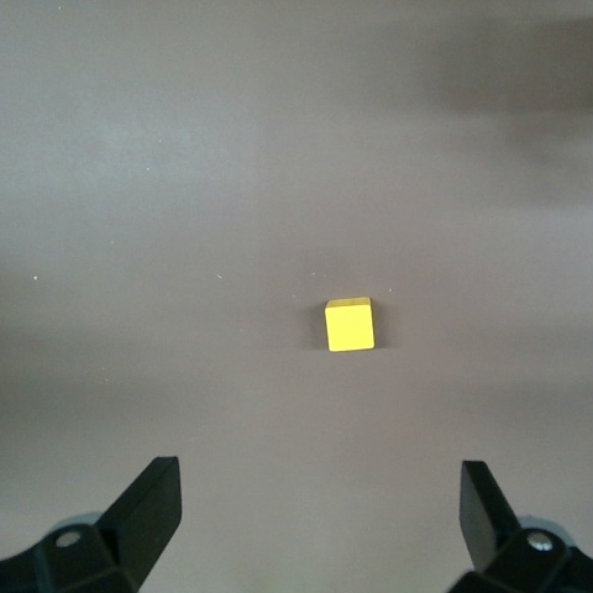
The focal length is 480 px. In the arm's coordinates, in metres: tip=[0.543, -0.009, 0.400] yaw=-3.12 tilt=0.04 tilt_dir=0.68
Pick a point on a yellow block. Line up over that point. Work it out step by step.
Yellow block: pixel (349, 315)
Going straight down, the gripper lands at: (352, 308)
Error right in the picture ≈ -0.004 m
Error up in the picture ≈ -0.008 m
Picture right, in the arm's axes = (cos(yaw), sin(yaw)) = (cos(-3.12), sin(-3.12)) = (-1.000, -0.022)
Picture up, in the arm's axes = (-sin(yaw), cos(yaw)) = (0.022, -1.000)
Move = error right · picture right + error up · picture up = -0.004 · (-1.000, -0.022) + (-0.008) · (0.022, -1.000) = (0.004, 0.008) m
Target = tip + move = (0.543, -0.009) + (0.004, 0.008) = (0.547, -0.001) m
Length of the move = √(0.004² + 0.008²) = 0.009 m
Lined up before moving (within 0.02 m)? 0.009 < 0.02, so yes
